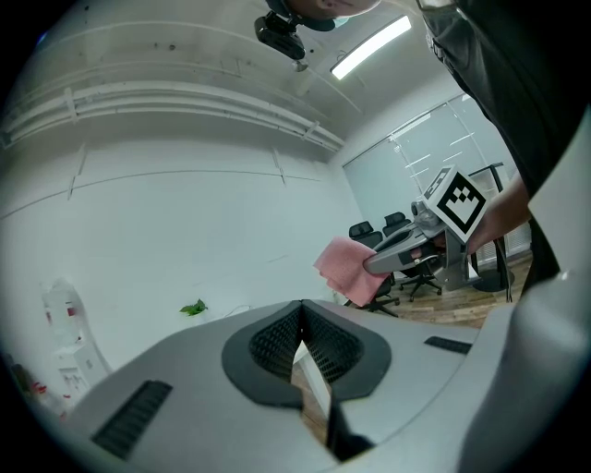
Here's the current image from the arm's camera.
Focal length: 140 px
Need depth of the surface at (297, 260) from the camera. -> 1.66 meters
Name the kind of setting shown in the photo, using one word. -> Office
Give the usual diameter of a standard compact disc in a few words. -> About 12 centimetres
The surface at (252, 187) — depth? -> 1.57 meters
Which is nearer in depth, the spot at (350, 268) or the surface at (379, 130)? -> the spot at (350, 268)
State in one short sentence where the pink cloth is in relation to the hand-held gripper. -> The pink cloth is held in the jaws at the end of the hand-held gripper.
If you measured from the camera, would the surface at (265, 175) or the surface at (202, 152) be closer? -> the surface at (202, 152)
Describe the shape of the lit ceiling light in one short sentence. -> The ceiling light is a long, thin rectangle.
